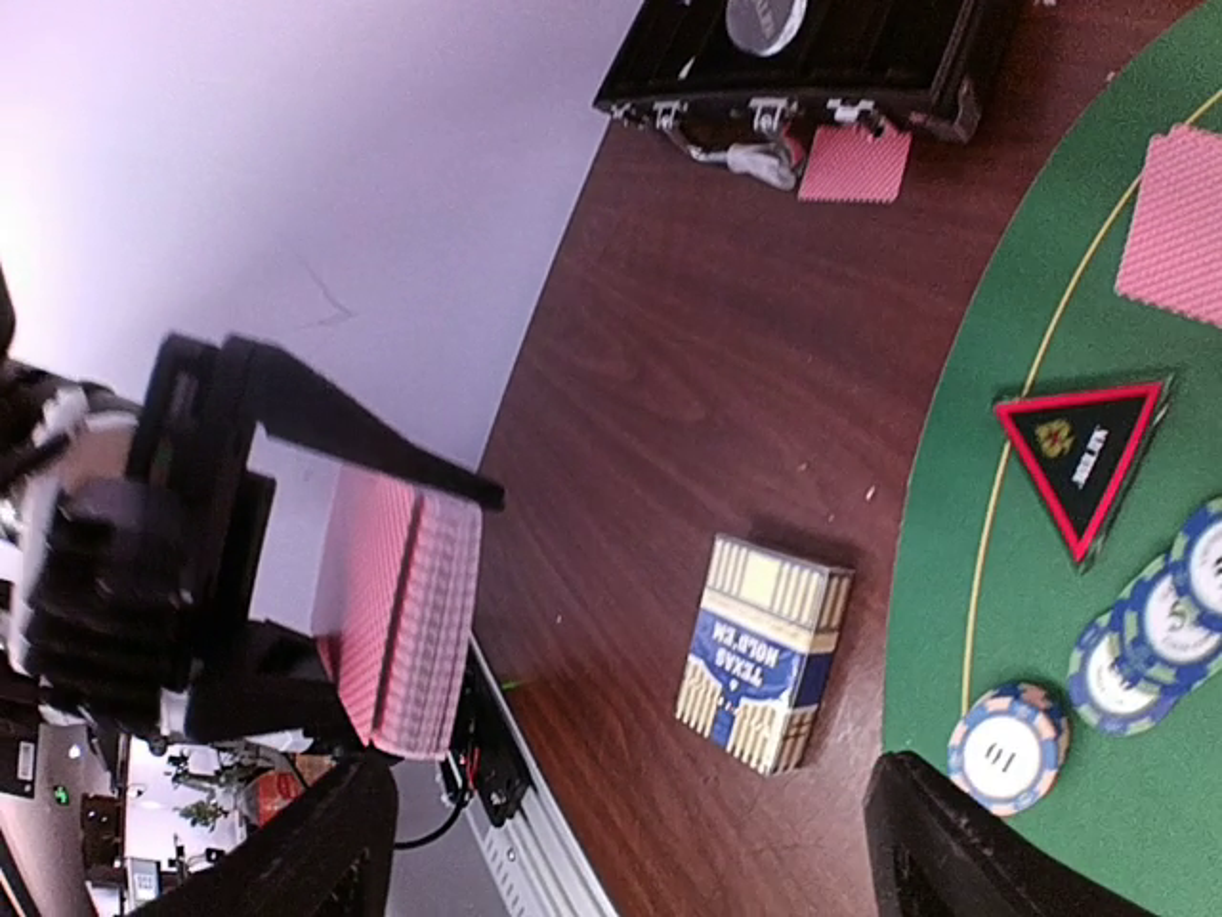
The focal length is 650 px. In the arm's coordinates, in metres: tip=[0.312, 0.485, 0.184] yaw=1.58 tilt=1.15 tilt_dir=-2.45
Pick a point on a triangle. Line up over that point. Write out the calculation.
Triangle: pixel (1079, 444)
Spot straight below the gripper: (1006, 714)
Gap right in the picture ≈ 0.040 m
Gap up in the picture ≈ 0.080 m
Picture right, in the arm's axes = (cos(yaw), sin(yaw)) = (cos(1.58), sin(1.58)) = (-0.009, 1.000)
Picture up, in the arm's axes = (-sin(yaw), cos(yaw)) = (-1.000, -0.009)
Move = gap right · picture right + gap up · picture up = 0.040 · (-0.009, 1.000) + 0.080 · (-1.000, -0.009) = (-0.080, 0.039) m
Goal = tip + move = (0.312, 0.485) + (-0.080, 0.039) = (0.232, 0.524) m
Length of the move = √((-0.080)² + 0.039²) = 0.089 m
Lined up before the move (within 0.02 m)? 0.089 ≥ 0.02, so no
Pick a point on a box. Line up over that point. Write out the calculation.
Box: pixel (770, 619)
Spot straight below the gripper: (1006, 714)
Gap right in the picture ≈ -0.096 m
Gap up in the picture ≈ 0.046 m
Picture right, in the arm's axes = (cos(yaw), sin(yaw)) = (cos(1.58), sin(1.58)) = (-0.009, 1.000)
Picture up, in the arm's axes = (-sin(yaw), cos(yaw)) = (-1.000, -0.009)
Move = gap right · picture right + gap up · picture up = -0.096 · (-0.009, 1.000) + 0.046 · (-1.000, -0.009) = (-0.045, -0.096) m
Goal = tip + move = (0.312, 0.485) + (-0.045, -0.096) = (0.267, 0.389) m
Length of the move = √((-0.045)² + (-0.096)²) = 0.106 m
Lined up before the move (within 0.02 m)? 0.106 ≥ 0.02, so no
